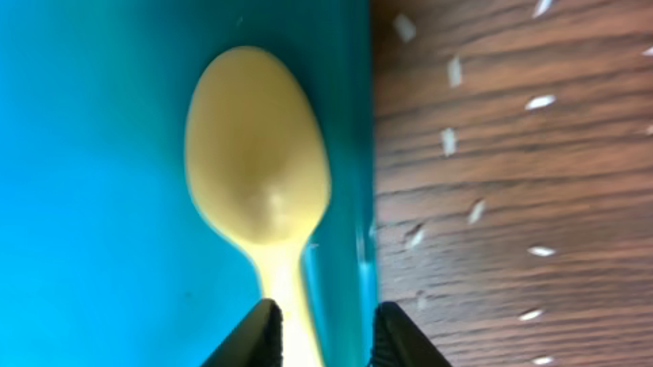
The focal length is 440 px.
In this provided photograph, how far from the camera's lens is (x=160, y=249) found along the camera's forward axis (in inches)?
4.92

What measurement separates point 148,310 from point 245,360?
0.081 meters

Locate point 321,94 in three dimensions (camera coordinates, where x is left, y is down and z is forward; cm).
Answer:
(0.1, -2.2, 10.5)

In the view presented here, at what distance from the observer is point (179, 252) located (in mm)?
125

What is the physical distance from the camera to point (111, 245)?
124mm

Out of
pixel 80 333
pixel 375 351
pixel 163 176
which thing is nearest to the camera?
pixel 375 351

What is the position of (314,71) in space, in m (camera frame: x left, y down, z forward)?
(0.003, -0.026, 0.102)

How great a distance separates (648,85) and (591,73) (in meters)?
0.015

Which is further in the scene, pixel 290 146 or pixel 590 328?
pixel 590 328

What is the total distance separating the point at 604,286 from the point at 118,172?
0.143 meters

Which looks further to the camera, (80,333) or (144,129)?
(80,333)

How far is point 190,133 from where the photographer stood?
0.344ft

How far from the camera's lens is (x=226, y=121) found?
10.0cm

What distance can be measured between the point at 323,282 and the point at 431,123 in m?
0.054

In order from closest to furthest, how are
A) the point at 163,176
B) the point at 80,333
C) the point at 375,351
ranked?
the point at 375,351, the point at 163,176, the point at 80,333

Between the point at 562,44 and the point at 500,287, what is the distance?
72 mm

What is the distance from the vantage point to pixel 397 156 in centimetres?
11.4

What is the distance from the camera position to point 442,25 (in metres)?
0.099

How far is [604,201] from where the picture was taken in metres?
0.120

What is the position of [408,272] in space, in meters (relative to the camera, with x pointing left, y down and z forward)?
(-0.024, 0.026, 0.131)

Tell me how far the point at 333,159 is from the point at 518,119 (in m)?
0.047

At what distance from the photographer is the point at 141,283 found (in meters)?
0.130
